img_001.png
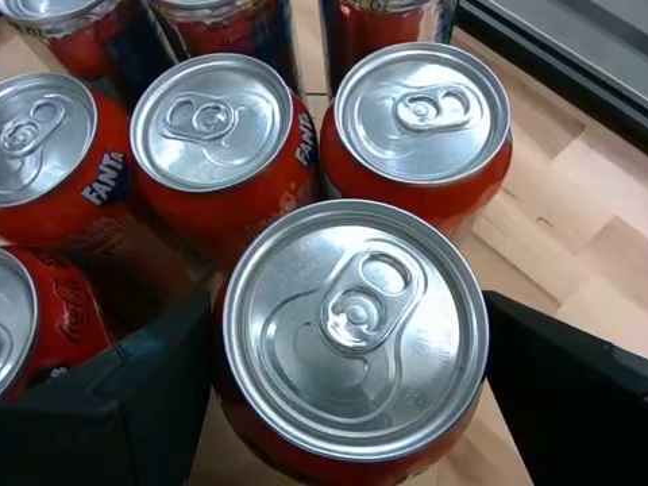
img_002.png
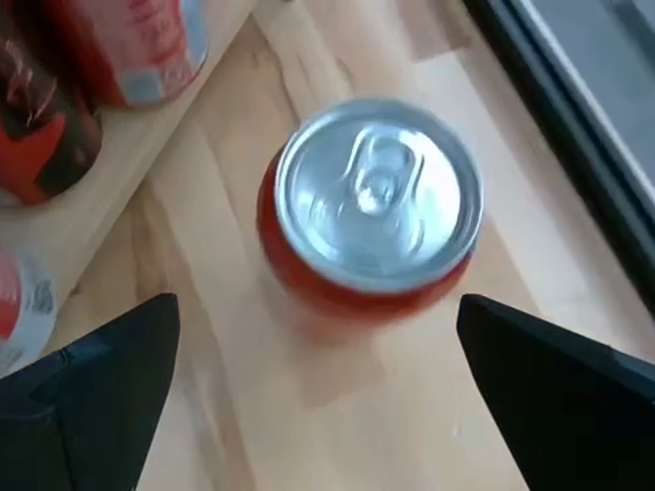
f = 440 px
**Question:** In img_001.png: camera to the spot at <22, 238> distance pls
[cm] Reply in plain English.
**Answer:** I'd estimate 14.6 cm.

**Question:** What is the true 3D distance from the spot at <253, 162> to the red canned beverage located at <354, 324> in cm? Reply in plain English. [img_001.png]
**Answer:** That's roughly 7.1 cm.

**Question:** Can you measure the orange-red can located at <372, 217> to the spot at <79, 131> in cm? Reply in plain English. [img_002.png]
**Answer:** 12.9 cm or so.

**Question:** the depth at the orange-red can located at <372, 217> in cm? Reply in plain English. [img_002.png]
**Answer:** Its depth is about 11.6 cm.

